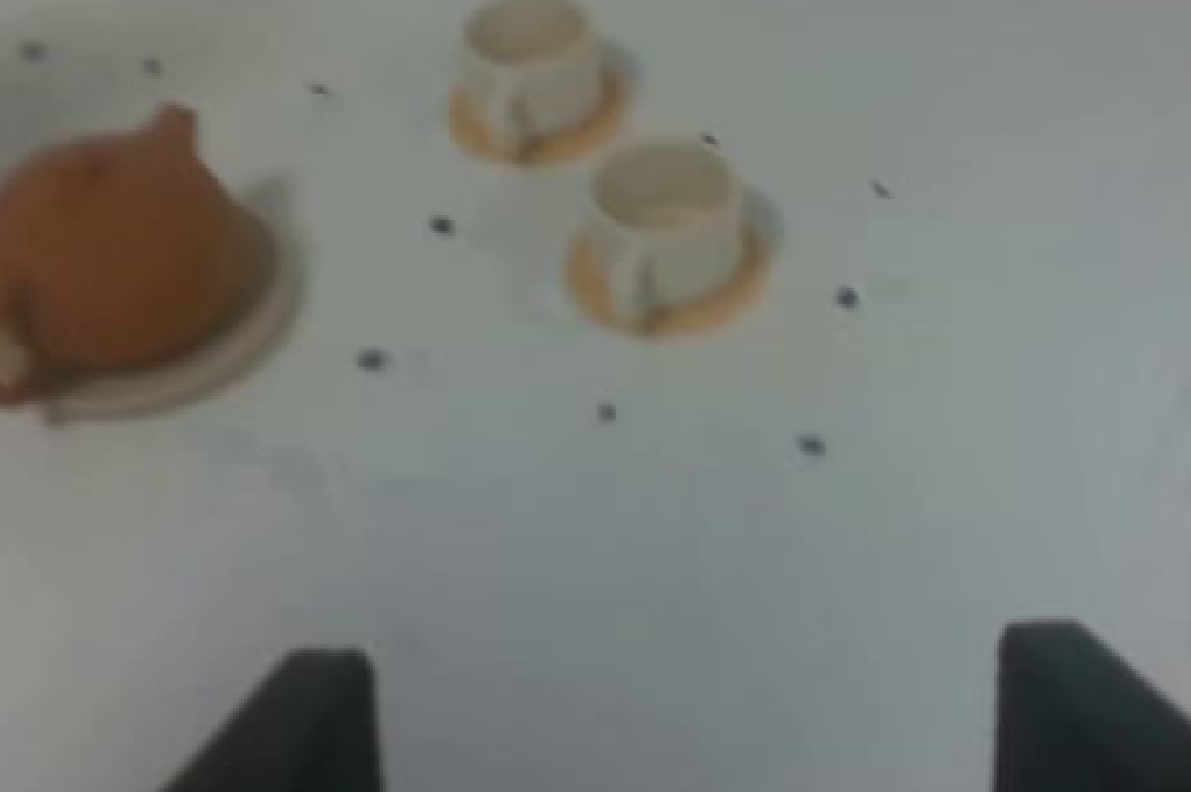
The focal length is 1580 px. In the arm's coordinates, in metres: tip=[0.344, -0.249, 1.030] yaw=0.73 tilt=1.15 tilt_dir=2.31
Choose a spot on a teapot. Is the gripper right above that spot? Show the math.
Teapot: pixel (106, 260)
Spot straight below the gripper: below the image
Error right in the image ≈ -0.173 m
Error up in the image ≈ 0.312 m
Image right, in the arm's axes = (cos(yaw), sin(yaw)) = (cos(0.73), sin(0.73)) = (0.745, 0.667)
Image up, in the arm's axes = (-sin(yaw), cos(yaw)) = (-0.667, 0.745)
Move = error right × image right + error up × image up = -0.173 × (0.745, 0.667) + 0.312 × (-0.667, 0.745) = (-0.337, 0.117) m
Target = tip + move = (0.344, -0.249) + (-0.337, 0.117) = (0.007, -0.132) m
Length of the move = √((-0.337)² + 0.117²) = 0.357 m
Lined up (within 0.02 m)? 0.357 ≥ 0.02, so no
